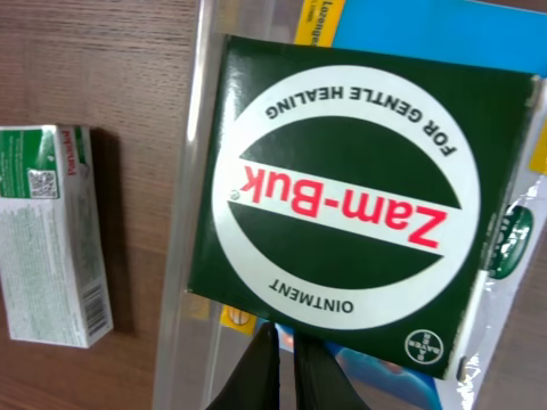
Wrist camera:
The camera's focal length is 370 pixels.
the point at (285, 259) distance from viewpoint	8.6 centimetres
the point at (498, 71) observed depth	7.1 centimetres
camera depth of the point at (50, 379)	24.7 centimetres
real distance the point at (50, 379) to the point at (498, 71)	29.4 centimetres
range to the point at (304, 379)	6.6 centimetres
